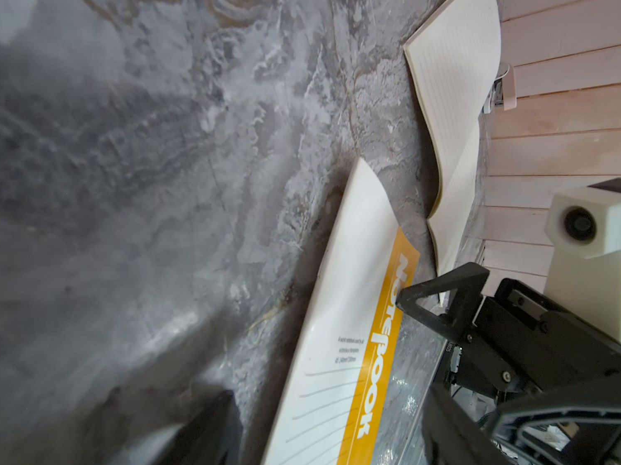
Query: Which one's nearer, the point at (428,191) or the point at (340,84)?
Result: the point at (340,84)
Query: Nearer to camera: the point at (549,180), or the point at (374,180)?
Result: the point at (374,180)
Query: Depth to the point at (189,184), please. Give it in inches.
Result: 3.1 inches
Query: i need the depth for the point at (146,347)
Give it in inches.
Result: 2.9 inches
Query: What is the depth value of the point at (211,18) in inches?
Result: 3.1 inches
